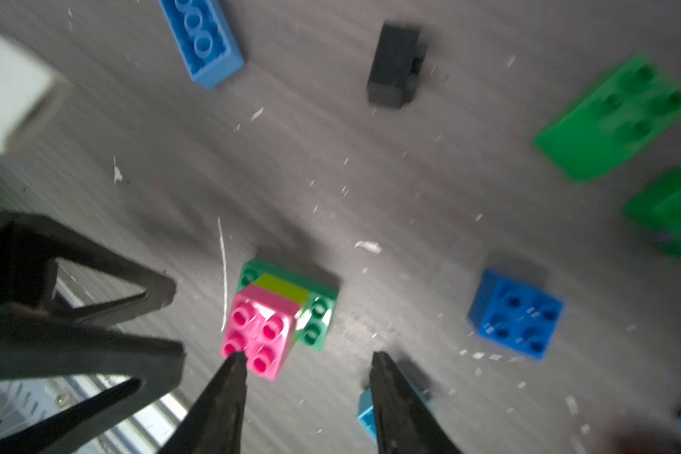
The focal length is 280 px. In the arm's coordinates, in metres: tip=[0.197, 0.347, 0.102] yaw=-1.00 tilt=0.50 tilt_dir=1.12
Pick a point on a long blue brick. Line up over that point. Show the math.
Long blue brick: pixel (197, 23)
Where the gripper would land: (354, 282)
Offset right in the image ≈ -0.101 m
Offset up in the image ≈ 0.157 m
Image right, in the arm's axes = (cos(yaw), sin(yaw)) = (cos(-1.00), sin(-1.00)) = (0.540, -0.841)
Image up, in the arm's axes = (-sin(yaw), cos(yaw)) = (0.841, 0.540)
Move = offset right * image right + offset up * image up = -0.101 * (0.540, -0.841) + 0.157 * (0.841, 0.540) = (0.077, 0.170) m
Target = tip + move = (0.197, 0.347) + (0.077, 0.170) = (0.274, 0.517) m
Length of the move = sqrt(0.077^2 + 0.170^2) = 0.187 m
Lined up already (within 0.02 m)? 0.187 >= 0.02, so no
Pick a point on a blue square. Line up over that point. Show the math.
Blue square: pixel (514, 314)
Where the gripper would land: (354, 282)
Offset right in the image ≈ 0.084 m
Offset up in the image ≈ -0.002 m
Image right, in the arm's axes = (cos(yaw), sin(yaw)) = (cos(-1.00), sin(-1.00)) = (0.540, -0.841)
Image up, in the arm's axes = (-sin(yaw), cos(yaw)) = (0.841, 0.540)
Move = offset right * image right + offset up * image up = 0.084 * (0.540, -0.841) + (-0.002) * (0.841, 0.540) = (0.044, -0.072) m
Target = tip + move = (0.197, 0.347) + (0.044, -0.072) = (0.241, 0.275) m
Length of the move = sqrt(0.044^2 + (-0.072)^2) = 0.084 m
Lined up already (within 0.02 m)? 0.084 >= 0.02, so no
